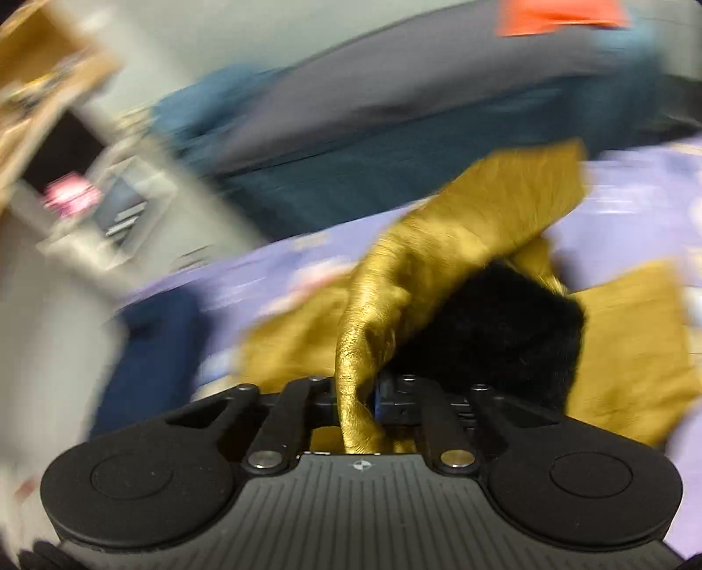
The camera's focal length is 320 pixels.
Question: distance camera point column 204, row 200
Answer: 0.780 metres from the camera.

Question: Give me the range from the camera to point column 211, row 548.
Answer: Maybe 0.031 metres.

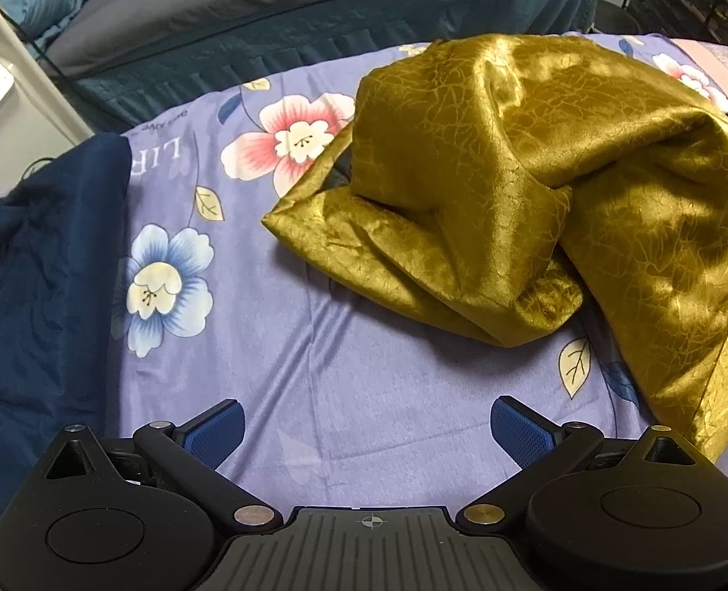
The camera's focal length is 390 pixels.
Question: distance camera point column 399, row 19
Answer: 0.692 metres from the camera.

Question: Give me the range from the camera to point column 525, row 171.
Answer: Maybe 0.170 metres.

